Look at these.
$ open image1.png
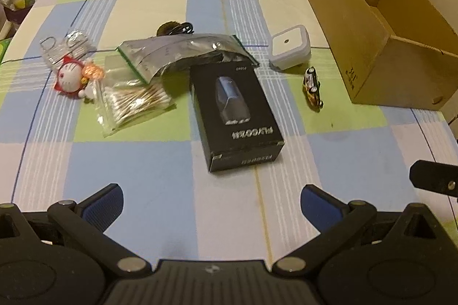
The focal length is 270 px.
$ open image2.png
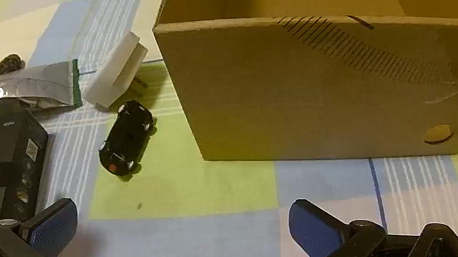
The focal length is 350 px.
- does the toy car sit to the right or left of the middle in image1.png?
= right
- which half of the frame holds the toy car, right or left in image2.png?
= left
